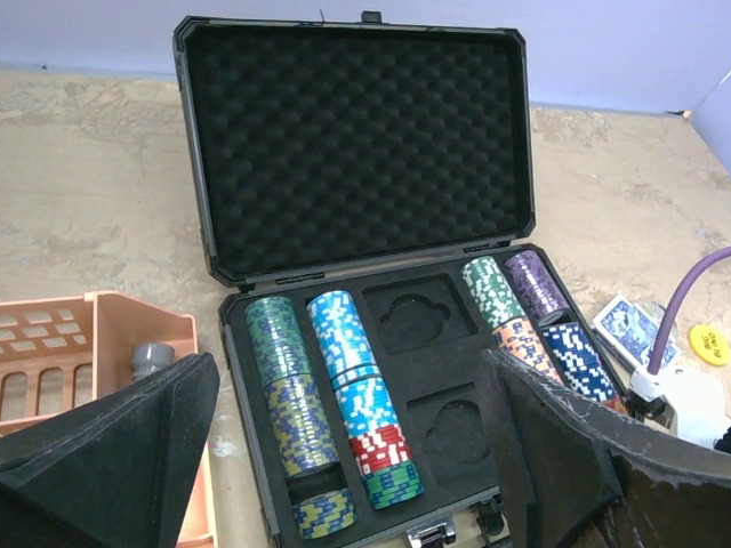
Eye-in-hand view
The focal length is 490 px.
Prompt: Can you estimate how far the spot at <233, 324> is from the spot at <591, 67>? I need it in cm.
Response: 68.6 cm

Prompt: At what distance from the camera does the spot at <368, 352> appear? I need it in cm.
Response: 38.2 cm

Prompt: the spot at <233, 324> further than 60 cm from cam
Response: no

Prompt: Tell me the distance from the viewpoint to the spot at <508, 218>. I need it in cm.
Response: 52.2 cm

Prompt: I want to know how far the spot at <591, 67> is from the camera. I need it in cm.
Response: 75.4 cm

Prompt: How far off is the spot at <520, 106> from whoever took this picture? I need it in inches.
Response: 19.7 in

